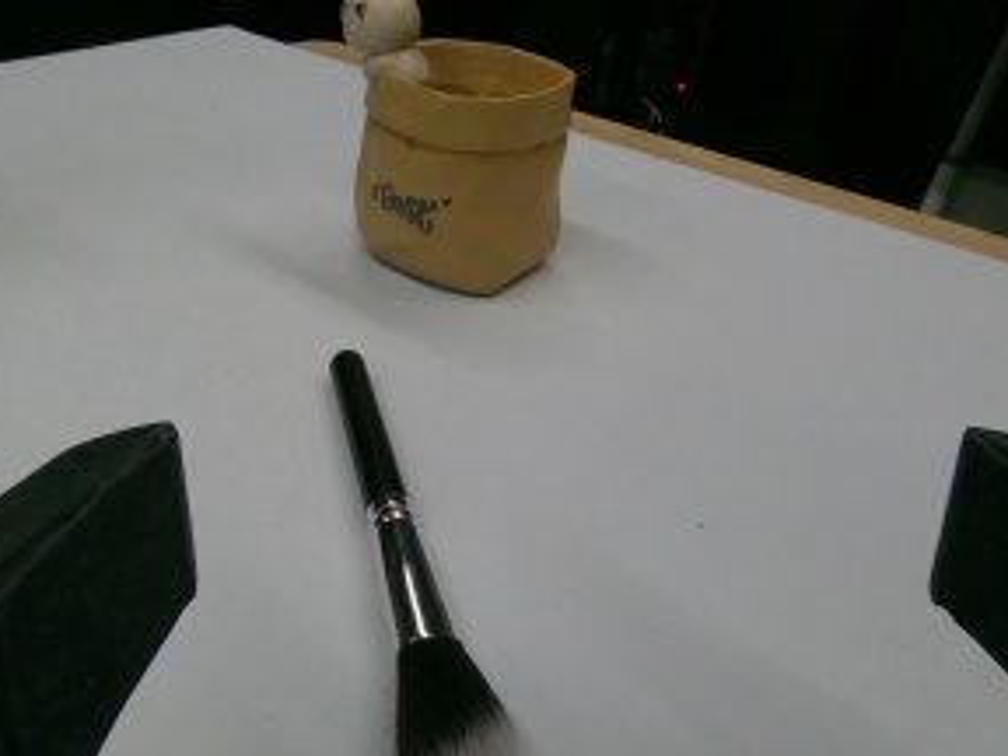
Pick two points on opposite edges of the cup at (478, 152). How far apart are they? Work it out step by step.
Actual size ≈ 7.6 cm
Opposite edges: (362, 139), (560, 162)
Apparent size = sqrt((560 - 362)^2 + (162 - 139)^2) = 199 px
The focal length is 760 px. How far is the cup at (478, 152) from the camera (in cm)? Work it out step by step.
Depth = focal length * actual size / apparent size = 760 * 7.6 / 199 = 29.0 cm
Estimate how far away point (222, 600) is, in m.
0.180
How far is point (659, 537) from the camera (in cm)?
20.5
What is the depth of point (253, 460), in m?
0.219
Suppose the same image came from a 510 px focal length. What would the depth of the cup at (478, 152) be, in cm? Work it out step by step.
Depth = focal length * actual size / apparent size = 510 * 7.6 / 199 = 19.5 cm
